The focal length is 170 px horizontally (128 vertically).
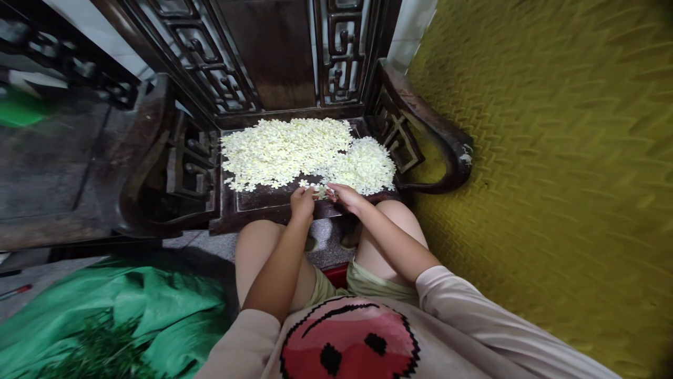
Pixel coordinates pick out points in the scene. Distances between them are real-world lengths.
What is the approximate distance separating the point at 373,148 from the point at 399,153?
0.294 ft

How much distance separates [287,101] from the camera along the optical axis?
0.53 metres

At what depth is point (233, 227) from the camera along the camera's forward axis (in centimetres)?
48.1

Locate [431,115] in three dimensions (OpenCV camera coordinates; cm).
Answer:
(22.1, -21.8, 36.5)

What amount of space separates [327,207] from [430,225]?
0.31 meters

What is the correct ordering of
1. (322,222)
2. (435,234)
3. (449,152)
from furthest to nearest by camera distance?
(322,222)
(435,234)
(449,152)

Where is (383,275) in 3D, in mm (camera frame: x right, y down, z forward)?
(107, 234, 343)

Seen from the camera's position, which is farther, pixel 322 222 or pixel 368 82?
pixel 322 222

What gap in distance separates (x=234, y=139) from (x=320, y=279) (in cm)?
61.1

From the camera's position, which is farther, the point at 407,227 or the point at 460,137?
the point at 407,227

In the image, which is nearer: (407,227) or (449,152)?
(449,152)

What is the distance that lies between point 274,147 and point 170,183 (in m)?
0.27

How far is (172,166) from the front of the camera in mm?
370

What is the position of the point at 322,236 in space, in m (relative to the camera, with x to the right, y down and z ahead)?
(-0.043, 0.296, 0.800)

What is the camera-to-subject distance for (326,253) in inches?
30.66

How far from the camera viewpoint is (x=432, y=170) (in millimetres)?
451

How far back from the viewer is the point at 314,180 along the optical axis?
549mm

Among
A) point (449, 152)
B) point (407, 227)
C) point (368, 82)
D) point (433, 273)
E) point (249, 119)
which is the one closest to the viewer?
point (433, 273)

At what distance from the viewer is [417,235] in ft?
1.24

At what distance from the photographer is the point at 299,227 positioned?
1.017 ft

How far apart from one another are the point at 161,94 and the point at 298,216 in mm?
494

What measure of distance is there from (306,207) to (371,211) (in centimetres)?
13.2

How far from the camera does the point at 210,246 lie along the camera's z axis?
0.78m
